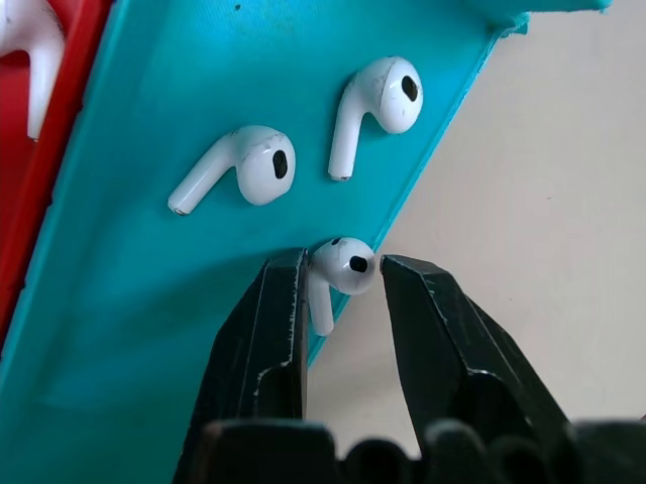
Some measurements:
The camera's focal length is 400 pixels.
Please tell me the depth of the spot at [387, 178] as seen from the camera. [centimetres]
Approx. 10.7 centimetres
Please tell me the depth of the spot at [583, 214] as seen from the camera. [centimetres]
Approx. 13.0 centimetres
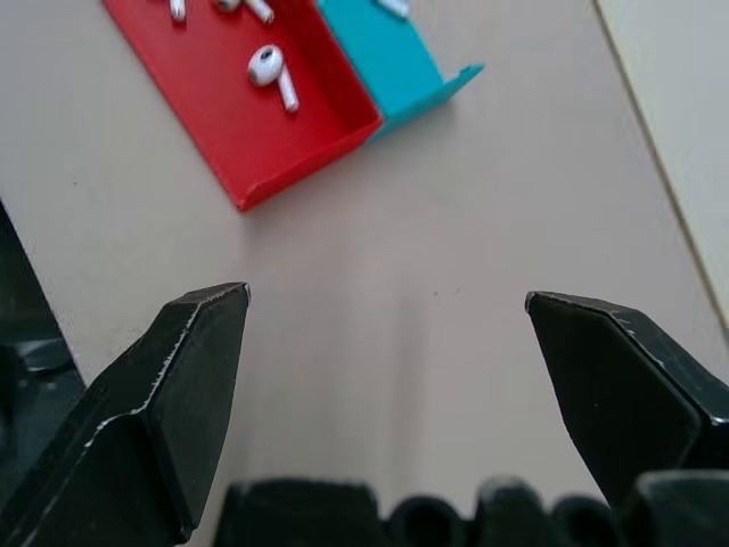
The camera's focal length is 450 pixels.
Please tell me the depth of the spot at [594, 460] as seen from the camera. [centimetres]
Approx. 7.9 centimetres
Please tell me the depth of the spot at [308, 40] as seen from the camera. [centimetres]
Approx. 21.7 centimetres
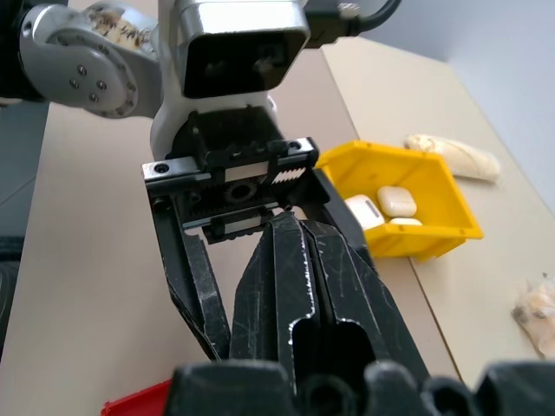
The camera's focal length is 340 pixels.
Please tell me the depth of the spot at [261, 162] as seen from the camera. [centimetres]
Approx. 13.8 centimetres
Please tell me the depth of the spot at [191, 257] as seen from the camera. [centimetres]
Approx. 12.3 centimetres
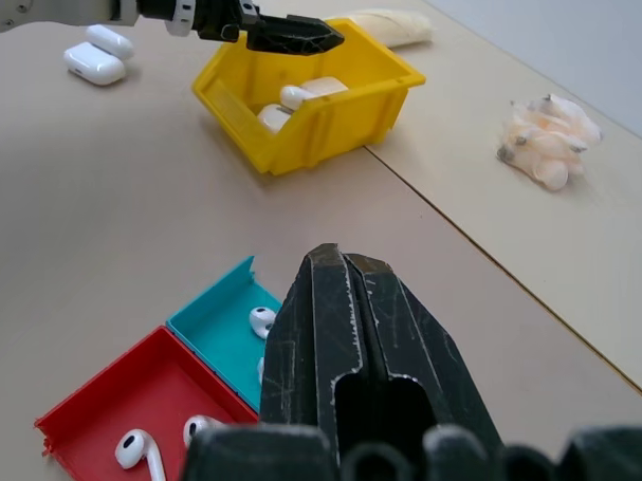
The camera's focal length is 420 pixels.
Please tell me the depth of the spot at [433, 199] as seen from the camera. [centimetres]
Approx. 39.6 centimetres
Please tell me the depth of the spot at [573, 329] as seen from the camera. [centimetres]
Approx. 33.2 centimetres
